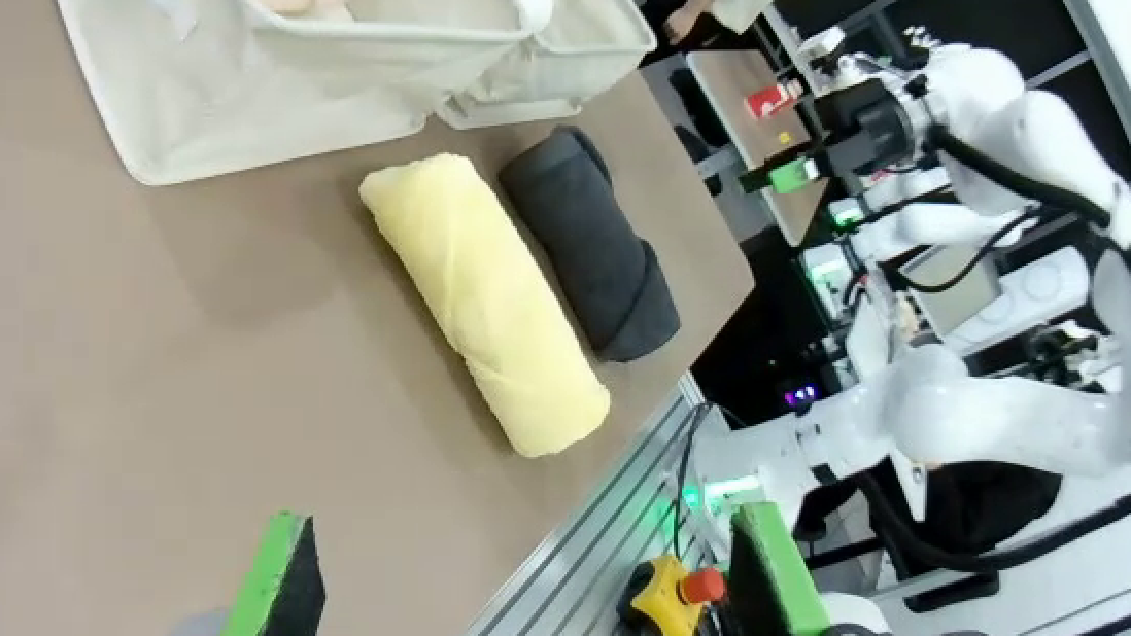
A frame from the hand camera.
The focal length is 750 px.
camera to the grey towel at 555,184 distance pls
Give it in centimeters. Close to 62.3 cm.
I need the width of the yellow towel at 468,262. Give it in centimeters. Something like 7.7 cm.
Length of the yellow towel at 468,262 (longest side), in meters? Around 0.211 m long.
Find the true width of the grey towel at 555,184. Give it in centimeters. It's about 7.5 cm across.
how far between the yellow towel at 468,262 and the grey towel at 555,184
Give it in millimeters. It comes to 173 mm.
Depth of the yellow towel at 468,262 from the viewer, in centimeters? Estimated at 48.2 cm.
